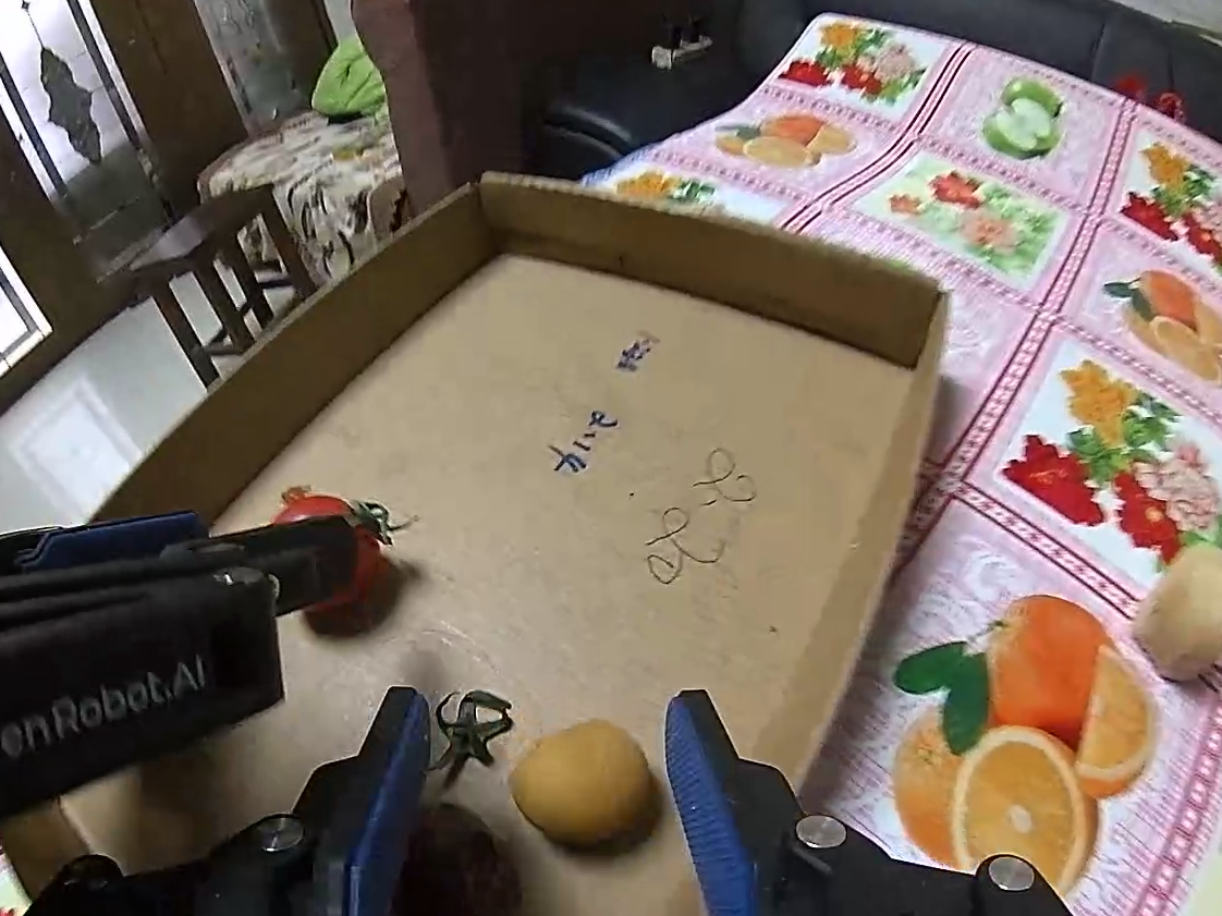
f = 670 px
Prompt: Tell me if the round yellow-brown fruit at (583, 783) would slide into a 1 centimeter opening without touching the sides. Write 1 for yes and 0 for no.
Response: 0

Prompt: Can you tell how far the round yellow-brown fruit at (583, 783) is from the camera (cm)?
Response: 12.9 centimeters

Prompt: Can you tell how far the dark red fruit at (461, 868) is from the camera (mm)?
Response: 123 millimeters

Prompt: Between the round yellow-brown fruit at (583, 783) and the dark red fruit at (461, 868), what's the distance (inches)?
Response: 1.2 inches

